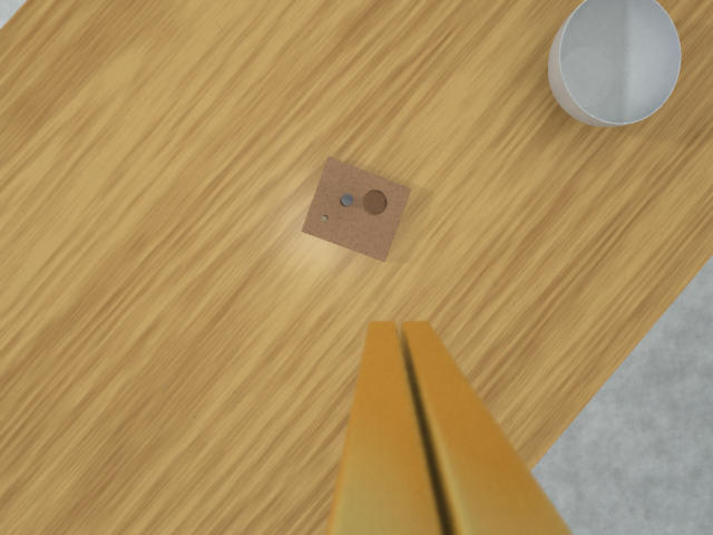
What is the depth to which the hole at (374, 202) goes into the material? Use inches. 0.4 in
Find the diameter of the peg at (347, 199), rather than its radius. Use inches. 0.4 in
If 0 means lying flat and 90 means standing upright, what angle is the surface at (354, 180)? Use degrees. 0 degrees
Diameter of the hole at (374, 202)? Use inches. 0.8 in
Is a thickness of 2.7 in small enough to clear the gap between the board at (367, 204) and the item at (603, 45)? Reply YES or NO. YES
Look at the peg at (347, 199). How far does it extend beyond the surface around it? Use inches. 0.6 in
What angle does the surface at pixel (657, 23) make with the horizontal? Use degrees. 83 degrees
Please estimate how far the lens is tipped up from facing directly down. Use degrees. 8 degrees
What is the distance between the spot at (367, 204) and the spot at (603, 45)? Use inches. 10.3 in
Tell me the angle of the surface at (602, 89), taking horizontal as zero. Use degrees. 1 degree
